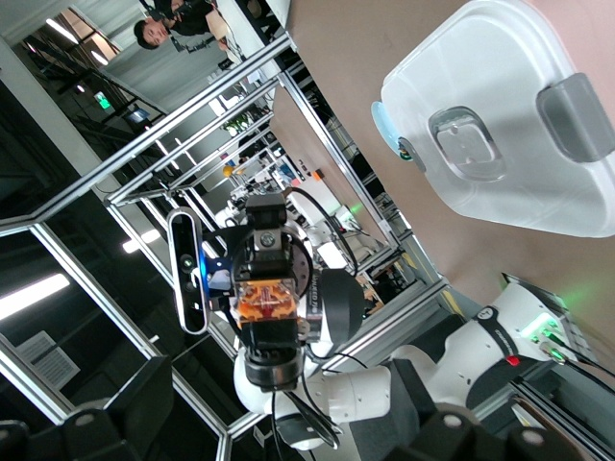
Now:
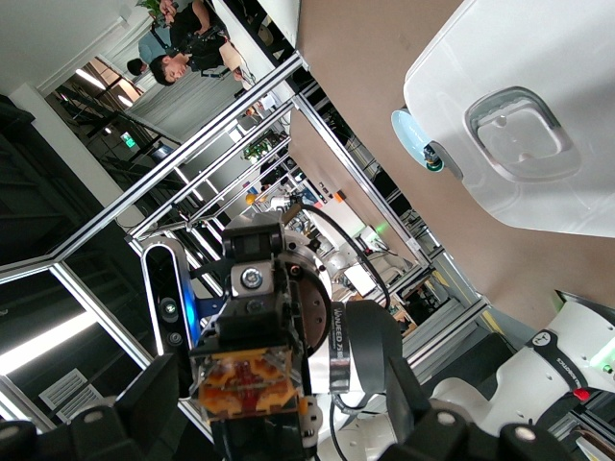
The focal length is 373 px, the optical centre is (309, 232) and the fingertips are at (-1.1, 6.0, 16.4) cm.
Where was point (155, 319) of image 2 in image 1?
[175, 270]
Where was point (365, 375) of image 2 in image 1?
[333, 327]
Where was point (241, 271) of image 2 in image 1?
[260, 234]
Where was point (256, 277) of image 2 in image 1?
[270, 238]
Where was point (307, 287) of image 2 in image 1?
[296, 251]
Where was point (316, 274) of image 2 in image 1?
[302, 242]
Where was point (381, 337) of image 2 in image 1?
[349, 298]
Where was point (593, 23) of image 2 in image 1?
[511, 75]
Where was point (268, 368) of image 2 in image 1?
[280, 292]
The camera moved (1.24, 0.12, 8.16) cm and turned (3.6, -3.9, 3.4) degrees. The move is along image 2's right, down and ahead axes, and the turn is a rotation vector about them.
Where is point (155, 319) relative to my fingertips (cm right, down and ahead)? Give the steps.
In image 1: (175, 270)
Lens distortion: small
Corrected for the turn = (175, 270) rotated by (-3.6, 3.9, -3.4) degrees = (205, 300)
Parallax in x = 205 - 155 = 50 px
Pixels from centre = 205 - 309 = -104 px
Depth = (focal length * move right - pixels from centre * move ahead) / parallax = (373 * 1.24 - (-104) * 8.16) / 50 = (462.52 - (-848.64)) / 50 = 1311.16 / 50 = 26.2 cm
Right of the camera ≈ -11.0 cm
Down from the camera ≈ 6.2 cm
From the fingertips = (right, down, depth) - fingertips = (-11.0, 6.2, 26.2) - (-1.1, 6.0, 16.4) = (-9.9, 0.2, 9.8) cm
Would the fingertips close on that exact spot? no
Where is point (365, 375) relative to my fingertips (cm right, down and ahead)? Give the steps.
In image 1: (333, 327)
Lens distortion: small
Corrected for the turn = (333, 327) rotated by (-3.6, 3.9, -3.4) degrees = (366, 351)
Parallax in y = 351 - 375 = -24 px
Pixels from centre = 351 - 232 = 119 px
Depth = (focal length * move down - pixels from centre * move ahead) / parallax = (373 * 0.12 - 119 * 8.16) / (-24) = (44.76 - 971.04) / (-24) = -926.28 / (-24) = 38.6 cm
Right of the camera = (x - centre x) * depth / focal length = (365 - 309) * 38.6 / 373 = 5.8 cm
Down from the camera = (y - centre y) * depth / focal length = (375 - 232) * 38.6 / 373 = 14.8 cm
From the fingertips = (right, down, depth) - fingertips = (5.8, 14.8, 38.6) - (-1.1, 6.0, 16.4) = (6.9, 8.8, 22.2) cm
Would the fingertips close on that exact spot? no
